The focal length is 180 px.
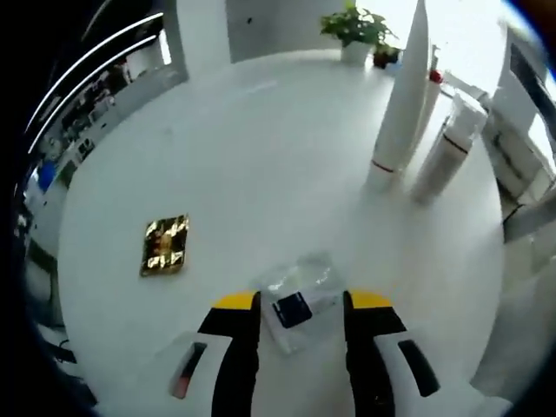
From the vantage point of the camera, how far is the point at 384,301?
0.084 metres

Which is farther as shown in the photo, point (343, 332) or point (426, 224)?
point (426, 224)

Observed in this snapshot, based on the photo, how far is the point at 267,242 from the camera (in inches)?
5.82

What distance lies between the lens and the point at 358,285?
0.410 ft

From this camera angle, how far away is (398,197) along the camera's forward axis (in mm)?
170

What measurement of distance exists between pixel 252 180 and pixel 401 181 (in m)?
0.167

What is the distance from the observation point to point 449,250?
0.438 feet

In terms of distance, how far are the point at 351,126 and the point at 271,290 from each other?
9.66 inches

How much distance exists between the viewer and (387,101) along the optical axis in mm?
327

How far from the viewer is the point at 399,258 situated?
0.135m

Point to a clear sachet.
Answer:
(299, 300)

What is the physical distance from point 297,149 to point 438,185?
0.163 metres

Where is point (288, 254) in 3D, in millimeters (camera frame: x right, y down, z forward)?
(-5, 32, 142)

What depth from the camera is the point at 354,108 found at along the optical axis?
0.288 metres

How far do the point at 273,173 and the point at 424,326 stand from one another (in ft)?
0.678

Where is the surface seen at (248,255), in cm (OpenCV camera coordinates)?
(-3.7, 3.4, 14.2)

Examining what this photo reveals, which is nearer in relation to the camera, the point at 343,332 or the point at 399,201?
the point at 343,332

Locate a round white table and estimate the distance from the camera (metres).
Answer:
(261, 148), 0.219 metres

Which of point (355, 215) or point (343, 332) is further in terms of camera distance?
point (355, 215)

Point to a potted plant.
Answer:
(355, 26)
